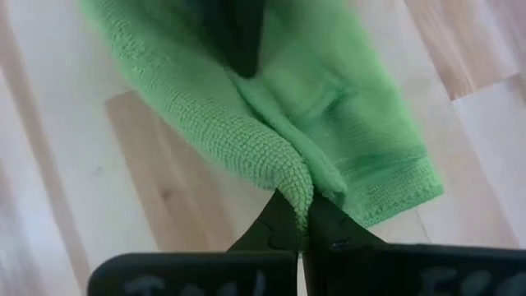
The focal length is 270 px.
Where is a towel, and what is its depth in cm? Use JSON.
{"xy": [279, 115], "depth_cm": 12.5}
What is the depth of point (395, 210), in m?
0.12
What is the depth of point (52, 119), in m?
0.14
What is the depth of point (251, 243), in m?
0.06
